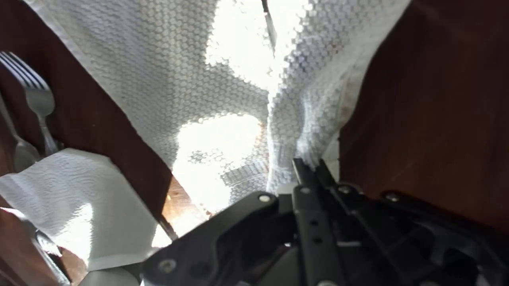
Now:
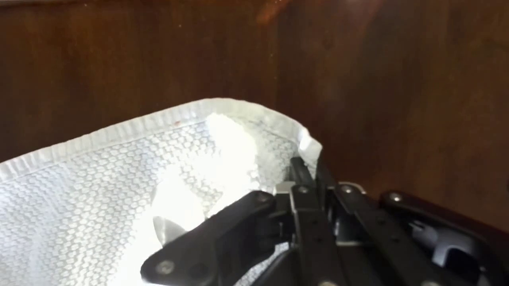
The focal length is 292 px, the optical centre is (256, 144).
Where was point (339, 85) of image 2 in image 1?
out of view
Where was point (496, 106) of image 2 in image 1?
out of view
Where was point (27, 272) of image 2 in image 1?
[127, 40]
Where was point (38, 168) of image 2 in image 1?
out of view
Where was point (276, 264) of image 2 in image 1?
on the gripper
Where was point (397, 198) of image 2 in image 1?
on the gripper
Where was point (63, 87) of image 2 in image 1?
out of view
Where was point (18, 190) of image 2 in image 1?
out of view
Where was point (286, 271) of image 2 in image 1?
on the gripper
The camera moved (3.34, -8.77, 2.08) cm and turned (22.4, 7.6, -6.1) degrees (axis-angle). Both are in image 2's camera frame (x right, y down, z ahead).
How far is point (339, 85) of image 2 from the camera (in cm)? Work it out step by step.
In image 1: out of view, so can't triangulate
Depth ≈ 16.9 cm
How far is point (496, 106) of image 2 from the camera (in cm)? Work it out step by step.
In image 1: out of view, so can't triangulate
Depth ≈ 16.4 cm
